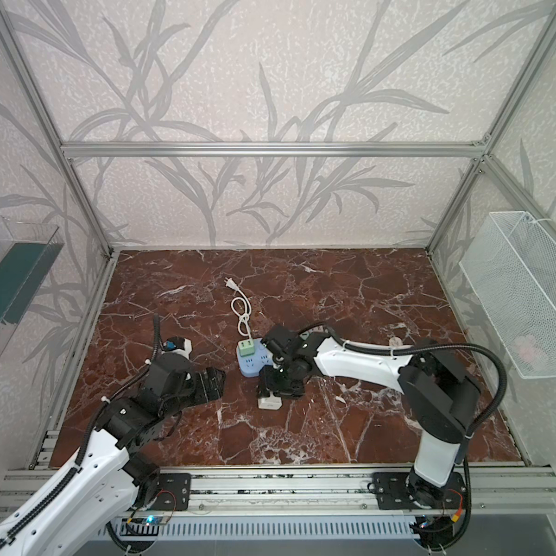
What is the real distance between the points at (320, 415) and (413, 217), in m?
0.76
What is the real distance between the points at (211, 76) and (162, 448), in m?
0.91
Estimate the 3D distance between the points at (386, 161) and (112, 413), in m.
0.97
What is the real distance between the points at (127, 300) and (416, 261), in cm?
100.3
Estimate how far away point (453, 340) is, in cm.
100.7
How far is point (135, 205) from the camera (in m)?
1.14
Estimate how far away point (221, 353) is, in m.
0.98
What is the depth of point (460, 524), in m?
0.71
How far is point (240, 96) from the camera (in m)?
0.88
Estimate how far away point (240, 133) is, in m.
0.96
